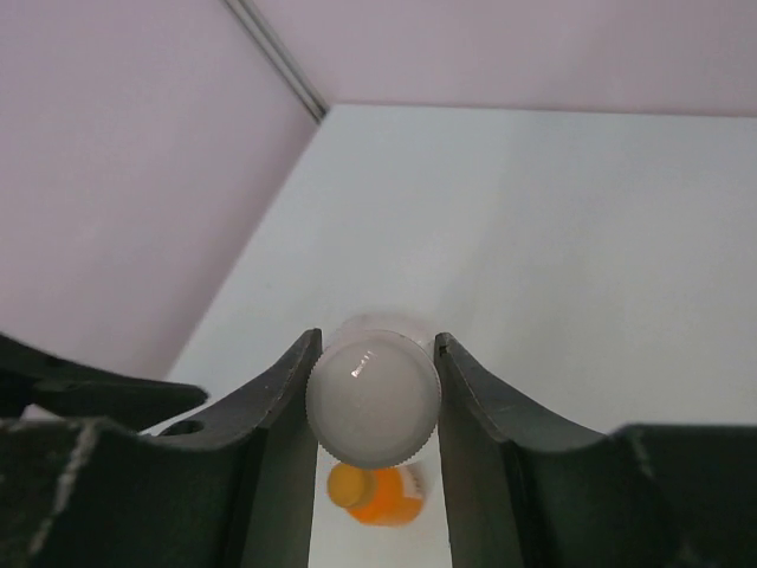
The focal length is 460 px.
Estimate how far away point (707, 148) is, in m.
0.516
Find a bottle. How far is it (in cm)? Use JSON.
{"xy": [385, 497], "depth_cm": 42.5}
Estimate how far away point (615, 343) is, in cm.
47.0
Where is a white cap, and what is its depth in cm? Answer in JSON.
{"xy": [374, 393], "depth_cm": 10.9}
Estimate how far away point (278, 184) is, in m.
0.913
